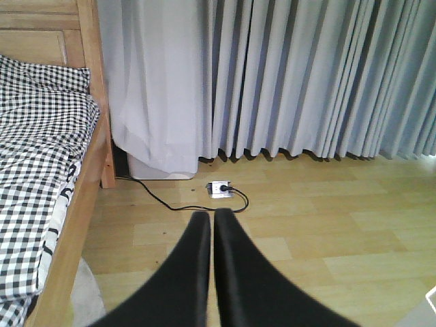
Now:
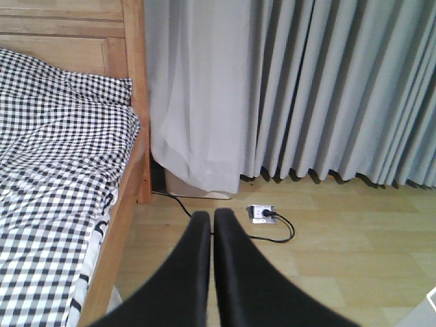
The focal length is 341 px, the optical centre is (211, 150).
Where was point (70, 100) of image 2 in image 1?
[30, 89]
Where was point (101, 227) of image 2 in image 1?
[67, 193]
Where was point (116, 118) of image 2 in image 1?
[75, 104]
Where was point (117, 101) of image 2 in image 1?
[76, 89]
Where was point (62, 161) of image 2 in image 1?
[26, 140]
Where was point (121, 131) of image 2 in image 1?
[81, 115]
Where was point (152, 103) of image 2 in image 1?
[111, 92]
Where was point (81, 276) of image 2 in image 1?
[50, 229]
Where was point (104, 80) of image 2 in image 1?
[62, 70]
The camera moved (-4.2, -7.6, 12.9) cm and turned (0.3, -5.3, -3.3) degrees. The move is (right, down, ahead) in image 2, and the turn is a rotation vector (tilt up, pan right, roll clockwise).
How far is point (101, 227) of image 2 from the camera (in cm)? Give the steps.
Match in image 1: (67, 193)
Lens distortion: small
With the camera's turn undone = (67, 193) rotated by (-0.3, 5.3, 3.3) degrees = (101, 186)
Shift in y = 186 - 227 = -41 px
Pixels from centre = 186 - 150 = 36 px
Depth = (focal length × move down - pixels from centre × move ahead) / shift = (341 × (-7.6) - 36 × 12.9) / (-41) = (-2591.6 - 464.4) / (-41) = -3056 / (-41) = 74.5 cm
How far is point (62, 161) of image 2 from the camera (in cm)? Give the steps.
Match in image 1: (26, 140)
Lens distortion: small
With the camera's turn undone = (26, 140) rotated by (-0.3, 5.3, 3.3) degrees = (66, 133)
Shift in y = 133 - 161 = -28 px
Pixels from centre = 133 - 150 = -17 px
Depth = (focal length × move down - pixels from centre × move ahead) / shift = (341 × (-7.6) - (-17) × 12.9) / (-28) = (-2591.6 - (-219.3)) / (-28) = -2372.3 / (-28) = 84.7 cm
